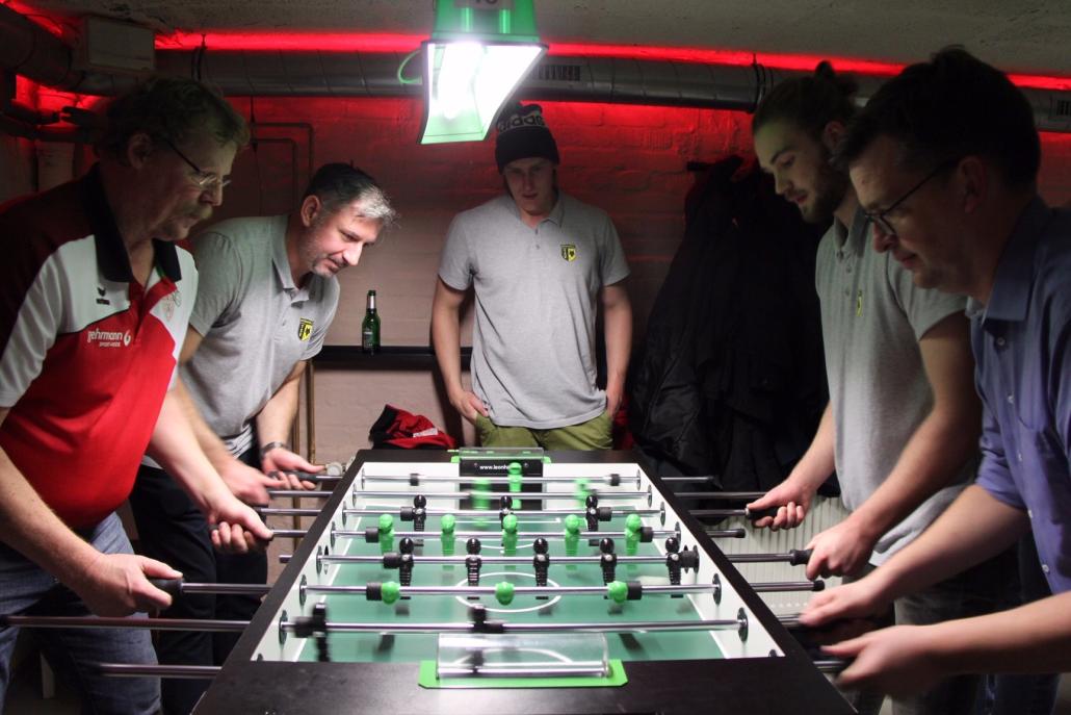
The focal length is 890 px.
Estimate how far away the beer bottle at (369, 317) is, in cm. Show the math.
Endpoints: (371, 289), (370, 354)
Physical size ≈ 28.5 cm
Size in pixels = √((371 − 370)² + (354 − 289)²) = 65 px
Depth = focal length × physical size ÷ size in pixels = 890 × 28.5 ÷ 65 = 390.2 cm
